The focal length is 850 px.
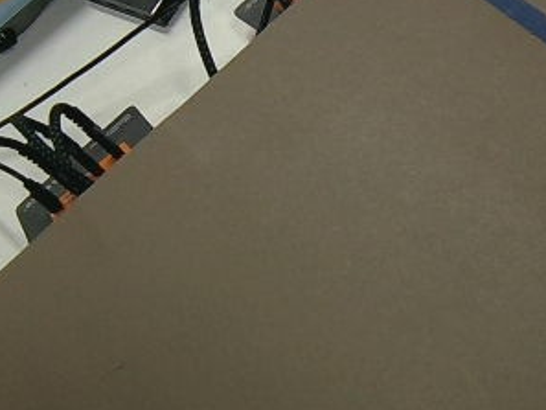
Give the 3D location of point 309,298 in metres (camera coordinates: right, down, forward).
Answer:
(0.014, 0.036, 0.323)

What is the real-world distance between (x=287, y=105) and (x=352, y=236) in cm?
7.2

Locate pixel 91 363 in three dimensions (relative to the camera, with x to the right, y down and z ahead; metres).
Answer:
(-0.072, 0.063, 0.348)

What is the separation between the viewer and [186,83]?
0.54 metres

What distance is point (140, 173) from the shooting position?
0.38 m

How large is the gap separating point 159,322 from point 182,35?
0.26 metres

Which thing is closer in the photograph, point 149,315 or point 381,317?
point 381,317

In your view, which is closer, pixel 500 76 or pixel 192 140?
pixel 500 76

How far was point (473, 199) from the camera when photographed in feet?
1.03

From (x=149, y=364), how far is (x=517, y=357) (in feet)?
0.47

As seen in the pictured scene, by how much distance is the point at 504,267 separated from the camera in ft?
0.98

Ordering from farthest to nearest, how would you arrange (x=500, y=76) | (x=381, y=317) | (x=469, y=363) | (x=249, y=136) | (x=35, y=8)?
(x=35, y=8) → (x=249, y=136) → (x=500, y=76) → (x=381, y=317) → (x=469, y=363)

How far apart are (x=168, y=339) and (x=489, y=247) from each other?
13.0 centimetres

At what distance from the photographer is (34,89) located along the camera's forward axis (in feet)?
1.92

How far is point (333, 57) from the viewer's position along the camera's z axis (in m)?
0.37

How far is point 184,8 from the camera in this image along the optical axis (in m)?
0.57

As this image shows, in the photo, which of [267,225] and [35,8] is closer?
[267,225]

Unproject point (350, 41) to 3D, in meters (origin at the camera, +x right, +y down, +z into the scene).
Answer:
(0.034, -0.071, 0.372)

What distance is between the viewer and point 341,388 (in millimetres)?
302

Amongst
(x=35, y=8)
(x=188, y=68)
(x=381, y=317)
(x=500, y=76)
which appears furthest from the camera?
(x=35, y=8)

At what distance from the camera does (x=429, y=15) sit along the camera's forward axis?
1.186 ft

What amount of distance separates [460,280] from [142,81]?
309 millimetres
